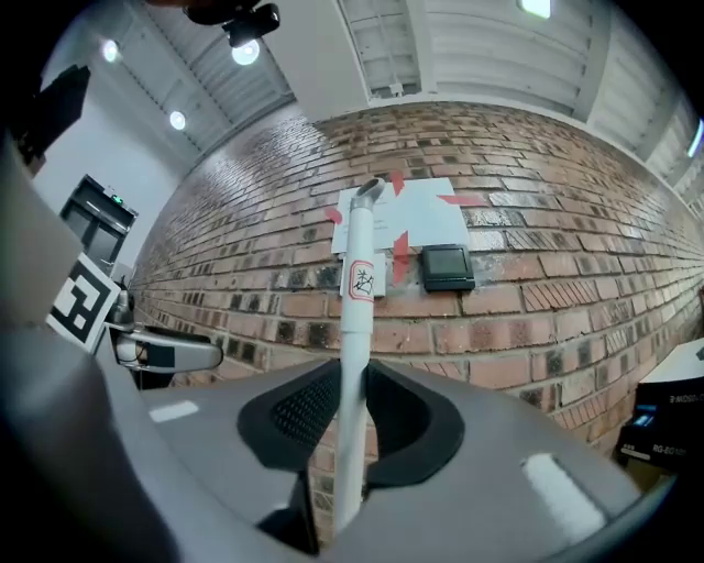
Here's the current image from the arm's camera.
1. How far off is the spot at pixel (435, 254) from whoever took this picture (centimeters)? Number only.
28.5
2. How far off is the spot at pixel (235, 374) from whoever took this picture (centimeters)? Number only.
32.4
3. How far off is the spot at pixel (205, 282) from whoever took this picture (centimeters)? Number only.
50.0
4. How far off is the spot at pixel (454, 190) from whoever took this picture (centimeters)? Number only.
33.8
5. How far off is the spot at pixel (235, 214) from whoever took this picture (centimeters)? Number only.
60.3
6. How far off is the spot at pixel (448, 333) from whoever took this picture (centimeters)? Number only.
24.3
